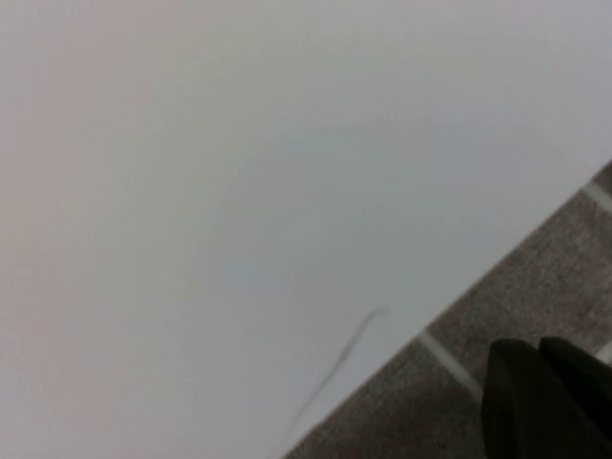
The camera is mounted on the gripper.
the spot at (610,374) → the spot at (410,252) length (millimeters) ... 49
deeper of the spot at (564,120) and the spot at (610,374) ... spot at (564,120)
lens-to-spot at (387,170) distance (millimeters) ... 136
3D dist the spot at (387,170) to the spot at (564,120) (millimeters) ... 39
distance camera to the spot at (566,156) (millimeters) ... 124
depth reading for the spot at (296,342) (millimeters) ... 136
